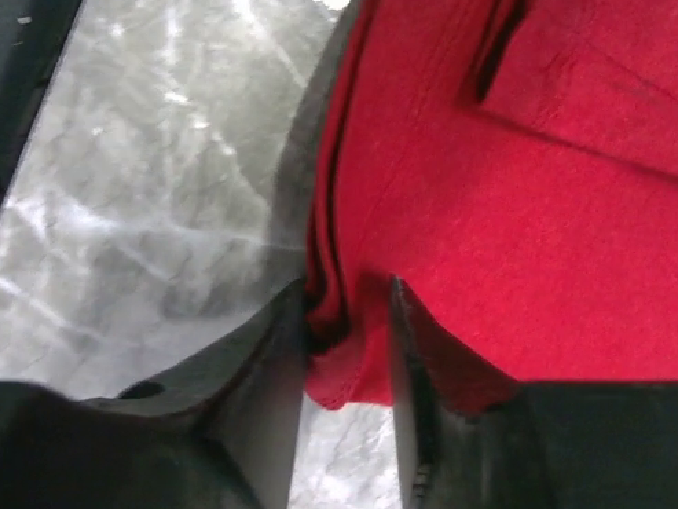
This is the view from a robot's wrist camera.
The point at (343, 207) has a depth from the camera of 13.8 cm.
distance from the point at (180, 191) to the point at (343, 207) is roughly 4.0 cm
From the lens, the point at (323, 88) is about 13.0 cm away.
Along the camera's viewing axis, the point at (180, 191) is 13.2 cm out.
